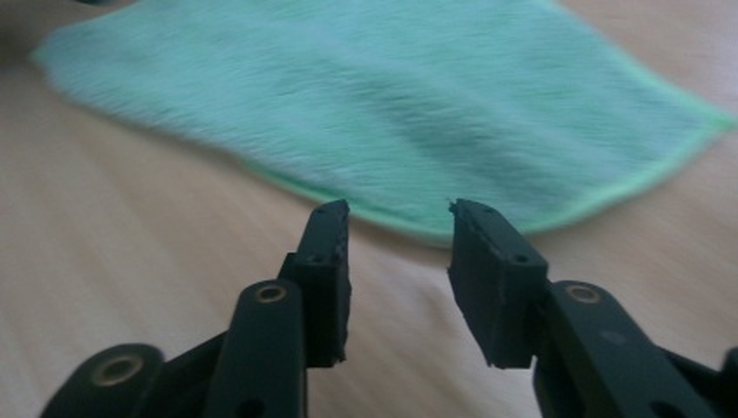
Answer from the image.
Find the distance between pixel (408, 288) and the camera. Somewhere near 0.143 metres.
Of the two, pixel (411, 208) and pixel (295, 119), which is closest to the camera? Closer: pixel (411, 208)
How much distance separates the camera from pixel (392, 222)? It's 0.154 metres away.
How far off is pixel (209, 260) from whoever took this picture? Approximately 0.155 metres.
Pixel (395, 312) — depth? Looks like 0.140 metres.
